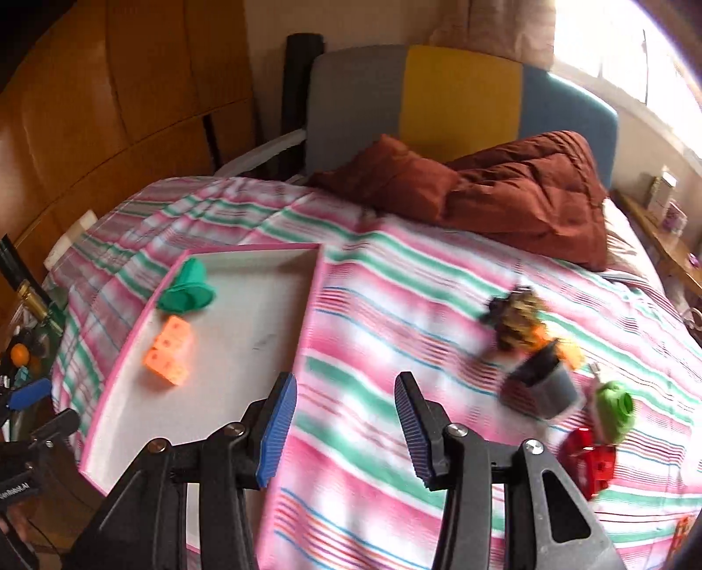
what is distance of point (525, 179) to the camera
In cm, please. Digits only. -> 32.7
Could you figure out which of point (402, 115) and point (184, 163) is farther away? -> point (184, 163)
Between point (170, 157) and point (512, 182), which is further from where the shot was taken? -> point (170, 157)
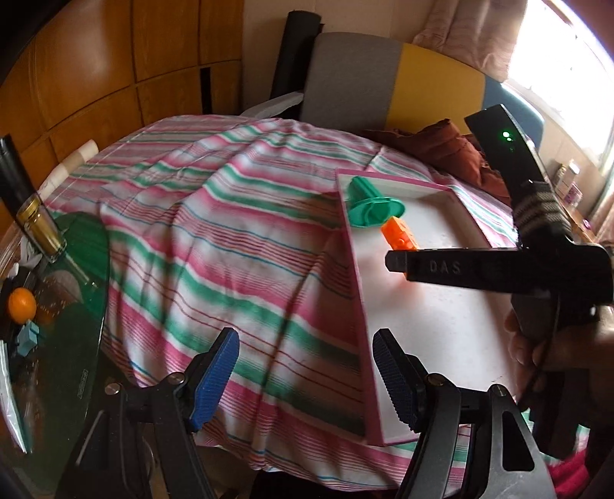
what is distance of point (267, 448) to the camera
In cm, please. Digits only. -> 12.6
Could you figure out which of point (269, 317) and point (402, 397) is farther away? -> point (269, 317)
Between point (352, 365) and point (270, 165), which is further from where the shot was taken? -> point (270, 165)
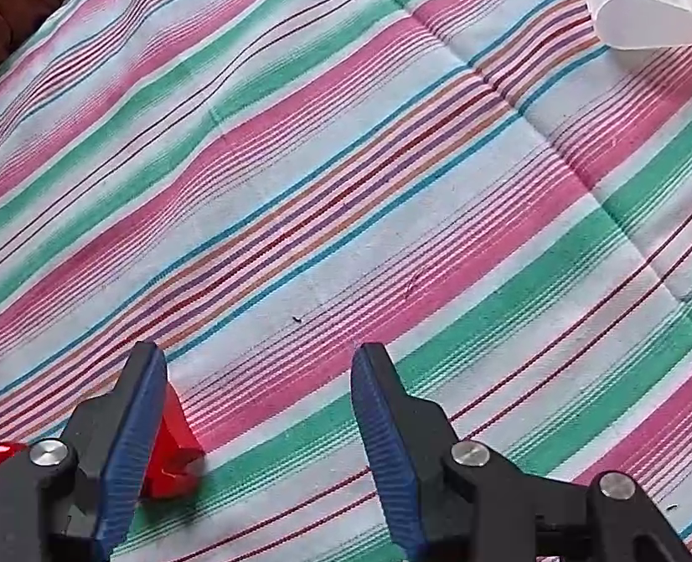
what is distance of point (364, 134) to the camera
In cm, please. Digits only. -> 19.1
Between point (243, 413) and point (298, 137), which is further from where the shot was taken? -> point (298, 137)
